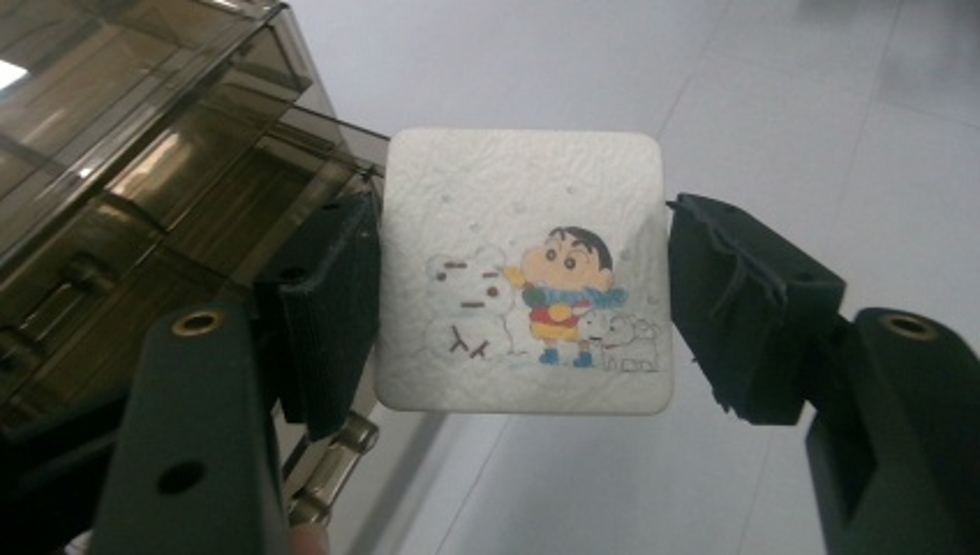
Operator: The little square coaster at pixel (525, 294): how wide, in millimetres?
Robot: It's about 52 mm across.
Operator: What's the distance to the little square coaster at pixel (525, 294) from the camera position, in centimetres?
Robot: About 8.9 cm.
